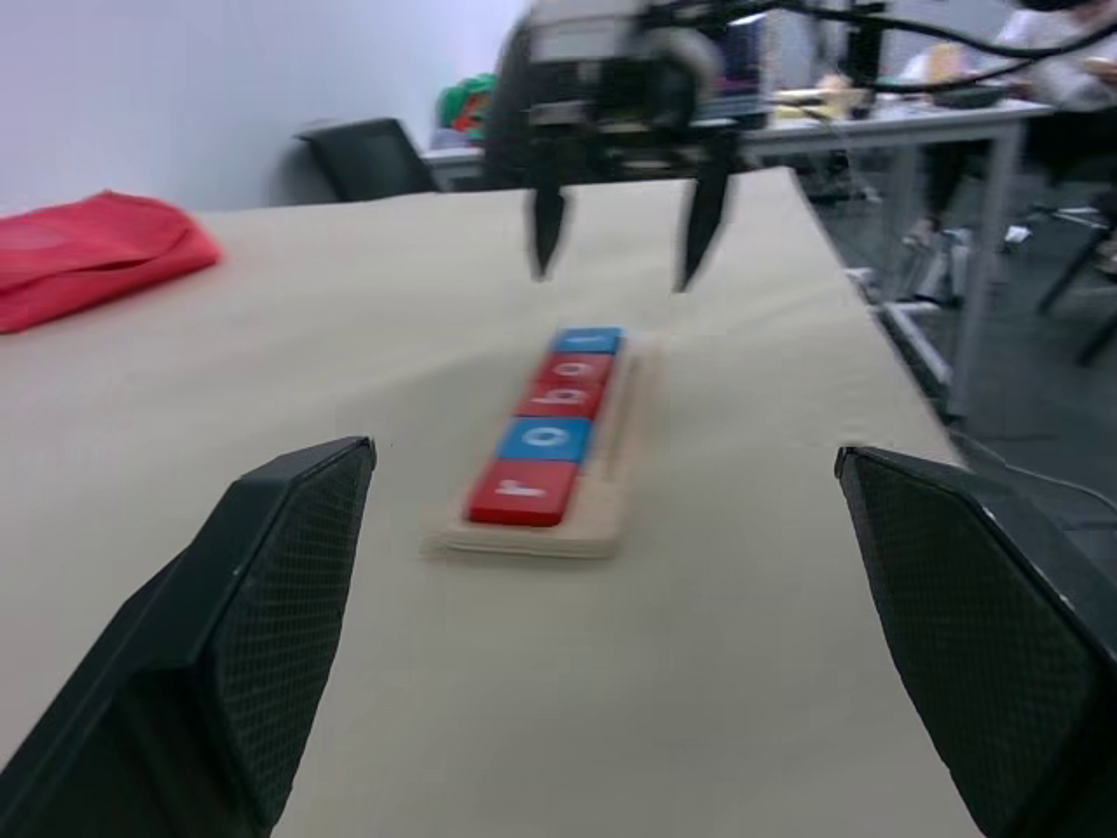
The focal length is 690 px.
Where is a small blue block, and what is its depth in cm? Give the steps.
Pixel: (552, 440)
Edge pixels: (505, 438), (587, 442)
Apparent size = sqrt((587 - 505)**2 + (442 - 438)**2) = 82 px
Physical size ~ 3.1 cm
Distance = focal length * physical size / apparent size = 690 * 3.1 / 82 = 26.1 cm
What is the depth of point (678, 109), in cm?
27.4
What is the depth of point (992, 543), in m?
0.066
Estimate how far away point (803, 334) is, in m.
0.348
